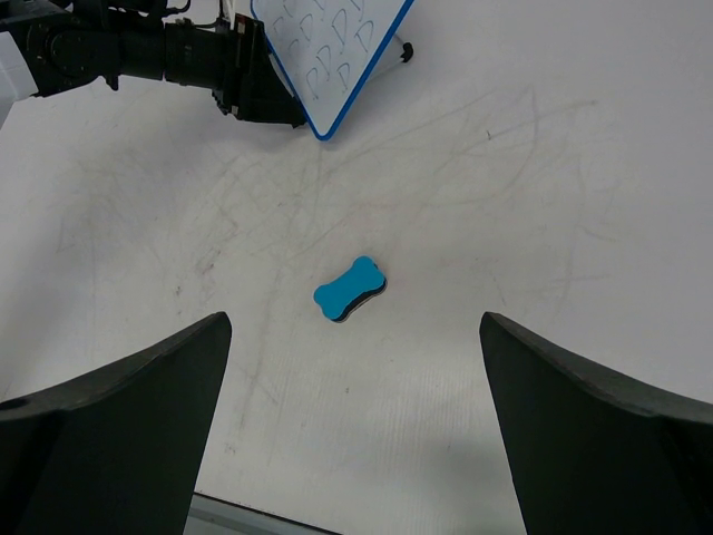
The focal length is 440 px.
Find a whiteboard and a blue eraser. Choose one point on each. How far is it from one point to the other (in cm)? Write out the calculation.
Whiteboard: at (328, 44), depth ~ 47.6 cm
Blue eraser: at (342, 295), depth ~ 44.0 cm
Offset in the image plane ~ 27.6 cm
Depth offset = 47.6 - 44.0 = 3.6 cm
Total distance = sqrt(offset in the image plane**2 + depth offset**2) = sqrt(27.6**2 + 3.6**2) = 27.8 cm
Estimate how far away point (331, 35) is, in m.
0.470
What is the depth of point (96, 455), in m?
0.075
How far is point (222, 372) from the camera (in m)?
0.143
